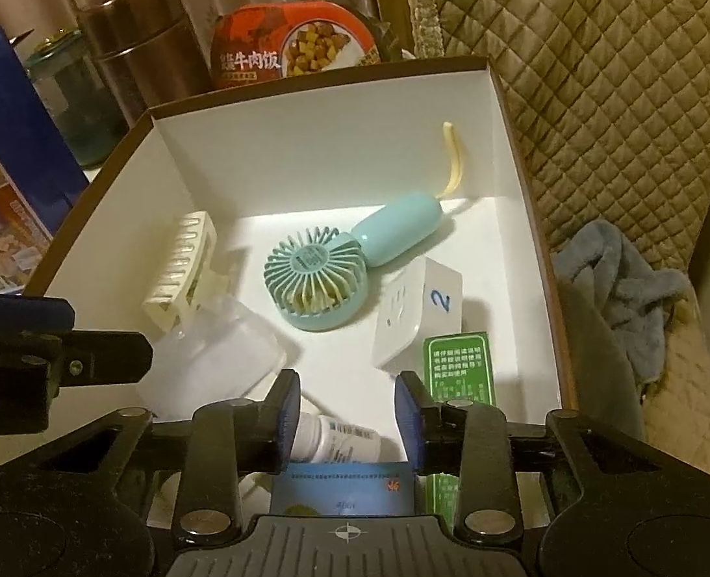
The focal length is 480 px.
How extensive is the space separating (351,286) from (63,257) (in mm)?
171

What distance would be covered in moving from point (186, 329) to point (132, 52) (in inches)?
11.29

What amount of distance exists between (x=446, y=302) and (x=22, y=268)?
1.243ft

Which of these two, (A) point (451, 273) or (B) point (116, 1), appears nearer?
(A) point (451, 273)

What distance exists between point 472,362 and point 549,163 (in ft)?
1.356

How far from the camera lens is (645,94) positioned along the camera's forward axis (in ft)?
1.496

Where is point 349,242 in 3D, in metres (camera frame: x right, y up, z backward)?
(-0.004, 0.029, -0.301)

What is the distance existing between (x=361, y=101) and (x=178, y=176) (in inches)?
6.20

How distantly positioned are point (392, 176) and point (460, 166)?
5.0cm

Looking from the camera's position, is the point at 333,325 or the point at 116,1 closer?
the point at 333,325

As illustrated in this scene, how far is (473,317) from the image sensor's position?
11.36 inches

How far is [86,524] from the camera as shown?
52 millimetres

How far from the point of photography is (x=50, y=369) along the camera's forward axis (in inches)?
4.51

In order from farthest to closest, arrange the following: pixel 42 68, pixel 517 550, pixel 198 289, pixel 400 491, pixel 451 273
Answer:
pixel 42 68
pixel 198 289
pixel 451 273
pixel 400 491
pixel 517 550

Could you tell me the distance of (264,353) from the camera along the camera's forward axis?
300mm

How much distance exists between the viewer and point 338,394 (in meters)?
0.274

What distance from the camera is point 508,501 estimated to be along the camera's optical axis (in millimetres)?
64

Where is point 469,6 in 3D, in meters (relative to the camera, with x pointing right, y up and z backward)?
(0.116, 0.280, -0.417)

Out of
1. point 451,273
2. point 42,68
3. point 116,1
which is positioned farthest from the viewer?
point 42,68

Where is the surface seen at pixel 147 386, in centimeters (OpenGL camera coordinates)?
(-13.5, -6.5, -29.3)

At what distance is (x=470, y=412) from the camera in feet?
0.310

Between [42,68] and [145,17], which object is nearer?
[145,17]

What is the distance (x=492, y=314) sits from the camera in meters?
0.287
